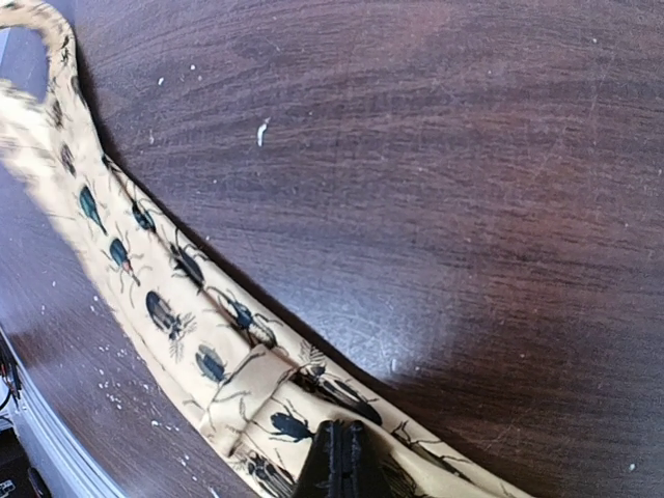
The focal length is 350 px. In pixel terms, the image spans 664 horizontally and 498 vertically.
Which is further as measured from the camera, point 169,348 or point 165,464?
point 165,464

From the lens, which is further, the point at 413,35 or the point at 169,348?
the point at 169,348

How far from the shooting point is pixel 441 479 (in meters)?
0.077

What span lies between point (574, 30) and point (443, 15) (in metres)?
0.034

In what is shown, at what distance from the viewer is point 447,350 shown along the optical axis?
83mm

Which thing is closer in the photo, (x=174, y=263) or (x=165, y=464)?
(x=174, y=263)

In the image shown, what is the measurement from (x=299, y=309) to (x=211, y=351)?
0.126ft

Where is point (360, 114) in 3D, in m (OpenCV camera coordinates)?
(0.006, -0.035, 0.088)

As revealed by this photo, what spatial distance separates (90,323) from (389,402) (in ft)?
0.590

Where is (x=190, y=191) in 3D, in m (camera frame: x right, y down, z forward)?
(-0.053, -0.020, 0.119)

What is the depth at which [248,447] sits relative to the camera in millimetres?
105

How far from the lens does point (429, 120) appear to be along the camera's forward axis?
0.081m

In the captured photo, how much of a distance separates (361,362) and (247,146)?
0.074 m

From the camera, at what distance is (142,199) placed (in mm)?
132

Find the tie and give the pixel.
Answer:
(176, 280)

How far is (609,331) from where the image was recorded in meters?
0.064

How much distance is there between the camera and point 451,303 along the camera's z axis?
8.2 centimetres

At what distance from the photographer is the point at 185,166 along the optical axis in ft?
0.393
